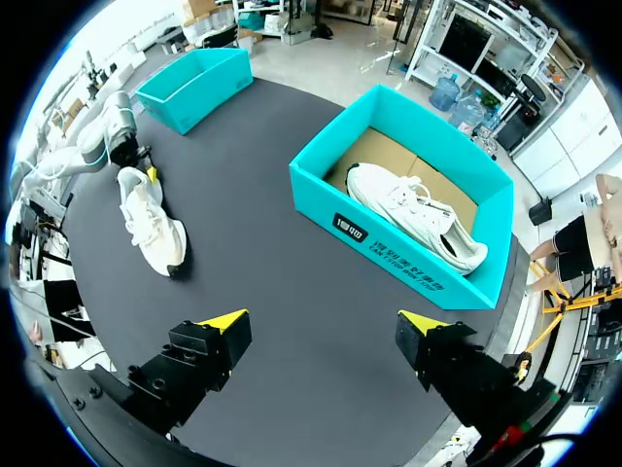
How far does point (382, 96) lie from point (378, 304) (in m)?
0.429

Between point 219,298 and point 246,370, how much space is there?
144 millimetres

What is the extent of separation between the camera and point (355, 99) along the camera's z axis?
1579mm

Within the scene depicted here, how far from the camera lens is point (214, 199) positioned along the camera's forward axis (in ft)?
1.256

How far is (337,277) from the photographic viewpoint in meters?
0.357

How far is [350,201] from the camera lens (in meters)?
0.247

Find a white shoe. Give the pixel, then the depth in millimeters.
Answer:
(413, 214), 292 millimeters

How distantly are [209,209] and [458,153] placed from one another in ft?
1.811

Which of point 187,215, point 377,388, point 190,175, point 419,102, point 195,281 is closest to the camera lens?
point 377,388

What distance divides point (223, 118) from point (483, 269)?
0.723 meters

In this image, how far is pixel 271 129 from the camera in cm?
44.3

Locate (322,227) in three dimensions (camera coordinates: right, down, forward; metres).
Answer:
(-0.004, -0.023, 0.376)

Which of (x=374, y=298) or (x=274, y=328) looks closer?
(x=274, y=328)

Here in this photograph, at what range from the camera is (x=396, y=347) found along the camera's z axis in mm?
326

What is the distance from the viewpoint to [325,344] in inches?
12.72

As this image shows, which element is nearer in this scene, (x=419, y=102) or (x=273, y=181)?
(x=273, y=181)

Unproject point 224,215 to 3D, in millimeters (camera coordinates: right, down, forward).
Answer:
(-202, -49, 375)

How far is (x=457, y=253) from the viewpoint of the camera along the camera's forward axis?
13.18 inches
